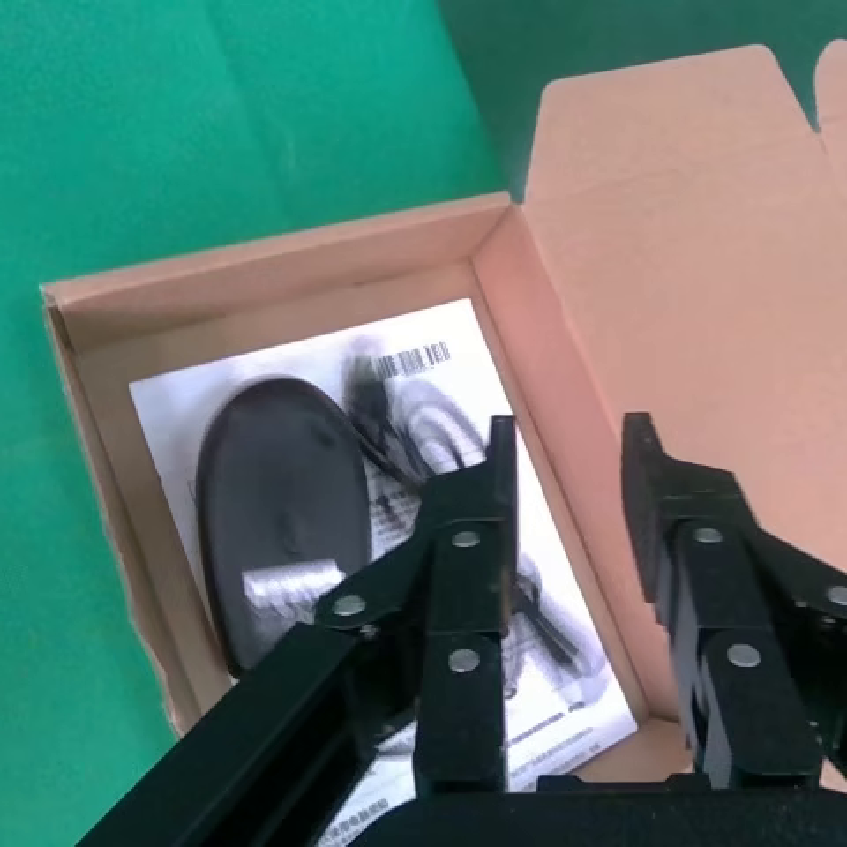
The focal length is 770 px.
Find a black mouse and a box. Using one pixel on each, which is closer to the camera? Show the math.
Black mouse: at (281, 475), depth ≈ 29.5 cm
Box: at (712, 286), depth ≈ 33.5 cm
Depths: 29.5 < 33.5
Closer: black mouse
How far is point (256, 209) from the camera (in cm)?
33.0
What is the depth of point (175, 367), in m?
0.296
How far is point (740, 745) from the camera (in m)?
0.077
